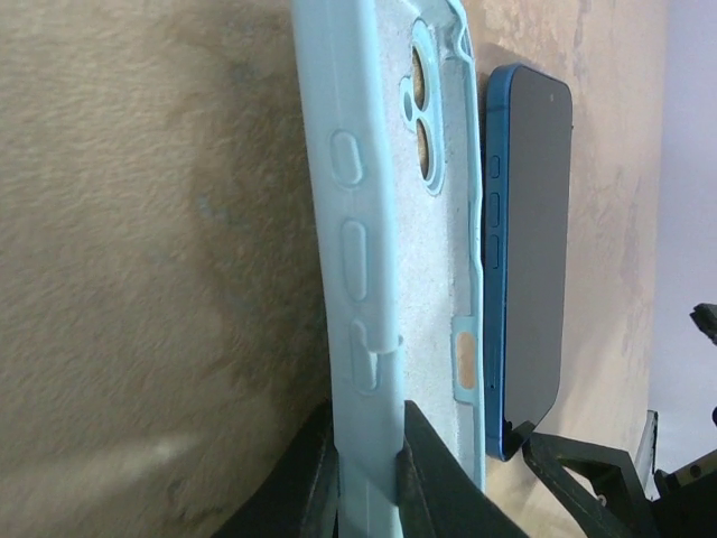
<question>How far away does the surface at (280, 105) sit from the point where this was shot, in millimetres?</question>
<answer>Approx. 82 millimetres.</answer>
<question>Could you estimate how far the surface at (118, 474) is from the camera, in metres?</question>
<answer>Approx. 0.063 metres.</answer>
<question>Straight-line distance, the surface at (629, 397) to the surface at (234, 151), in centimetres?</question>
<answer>Approx. 52.6 centimetres.</answer>
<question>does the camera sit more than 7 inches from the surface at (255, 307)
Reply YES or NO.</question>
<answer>NO.</answer>
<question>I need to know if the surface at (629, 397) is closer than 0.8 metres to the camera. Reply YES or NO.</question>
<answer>YES.</answer>
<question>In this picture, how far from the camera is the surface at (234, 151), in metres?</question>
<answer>Approx. 0.075 metres.</answer>
